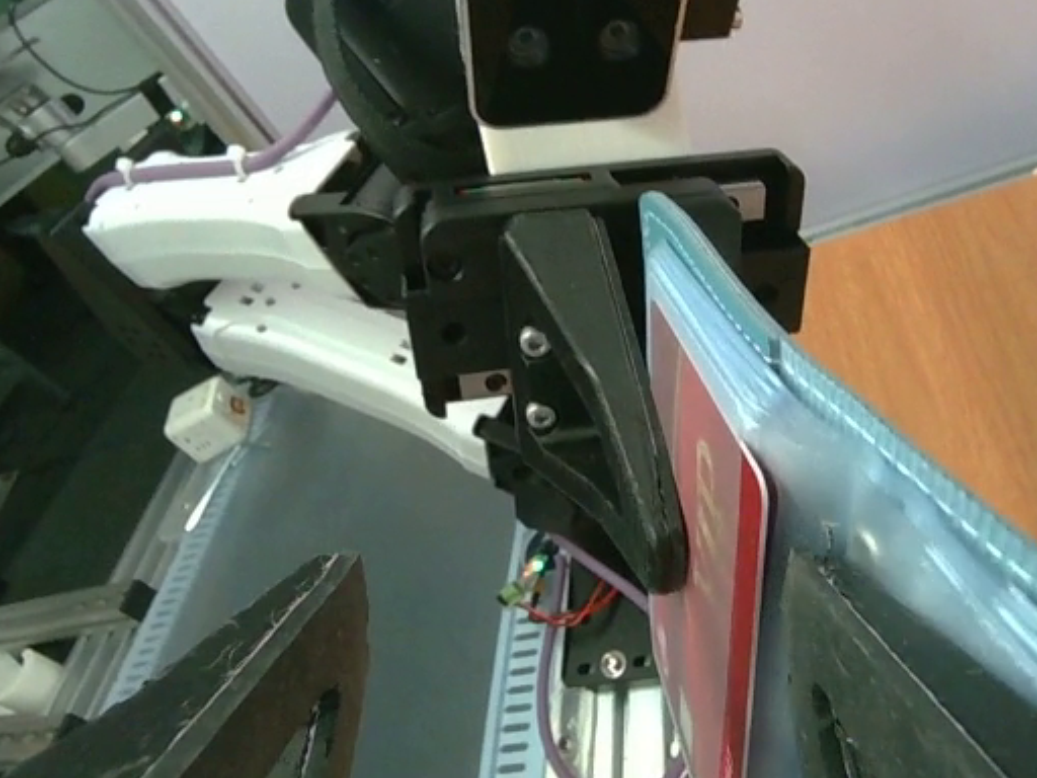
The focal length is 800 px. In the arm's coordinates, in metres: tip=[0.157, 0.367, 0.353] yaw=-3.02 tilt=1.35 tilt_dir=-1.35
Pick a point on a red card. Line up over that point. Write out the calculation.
Red card: at (705, 623)
Spot straight below the gripper: (704, 745)
Error right in the picture ~ 0.007 m
Error up in the picture ~ 0.012 m
Picture right, in the arm's axes = (cos(yaw), sin(yaw)) = (cos(-3.02), sin(-3.02)) = (-0.993, -0.121)
Picture up, in the arm's axes = (-sin(yaw), cos(yaw)) = (0.121, -0.993)
Move = error right * picture right + error up * picture up = 0.007 * (-0.993, -0.121) + 0.012 * (0.121, -0.993) = (-0.005, -0.013) m
New position = tip + move = (0.157, 0.367) + (-0.005, -0.013) = (0.152, 0.354) m
Distance to move = sqrt((-0.005)**2 + (-0.013)**2) = 0.014 m
Lined up already (within 0.02 m)? 0.014 < 0.02, so yes
